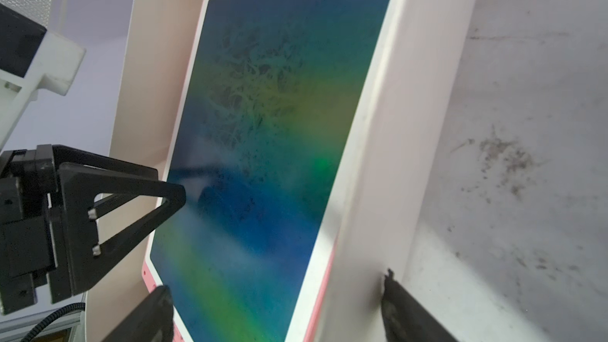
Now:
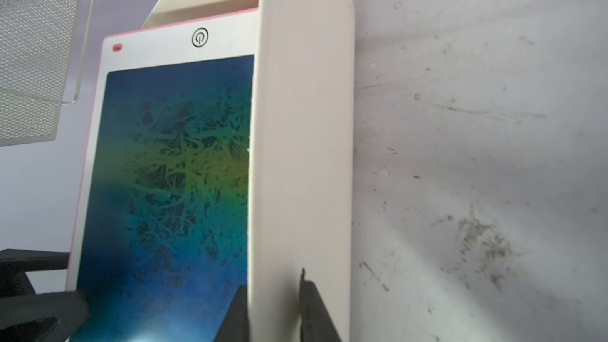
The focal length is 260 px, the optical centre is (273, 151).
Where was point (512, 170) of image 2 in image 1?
[534, 88]
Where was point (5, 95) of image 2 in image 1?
out of view
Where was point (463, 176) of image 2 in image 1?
[485, 101]
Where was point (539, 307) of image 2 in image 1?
[558, 208]
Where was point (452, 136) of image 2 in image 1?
[474, 64]
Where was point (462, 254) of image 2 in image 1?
[483, 173]
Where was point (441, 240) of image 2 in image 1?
[462, 163]
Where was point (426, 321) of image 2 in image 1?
[446, 239]
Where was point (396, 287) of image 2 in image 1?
[416, 214]
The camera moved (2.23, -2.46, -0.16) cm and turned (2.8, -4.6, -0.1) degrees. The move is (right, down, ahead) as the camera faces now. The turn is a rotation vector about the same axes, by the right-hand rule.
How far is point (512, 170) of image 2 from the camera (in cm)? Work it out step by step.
In image 1: (534, 88)
Lens distortion: small
Without the rotation = (534, 88) rotated by (-2.8, 4.6, 0.1) degrees = (576, 97)
Parallax in y = 97 - 170 = -73 px
Pixels from centre = 97 - 151 = -54 px
Depth = (focal length * move down - pixels from centre * move ahead) / parallax = (260 * (-2.46) - (-54) * (-0.16)) / (-73) = (-639.6 - 8.64) / (-73) = -648.24 / (-73) = 8.9 cm
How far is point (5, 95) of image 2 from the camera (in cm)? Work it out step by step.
In image 1: out of view, so can't triangulate
Depth: about 23.6 cm
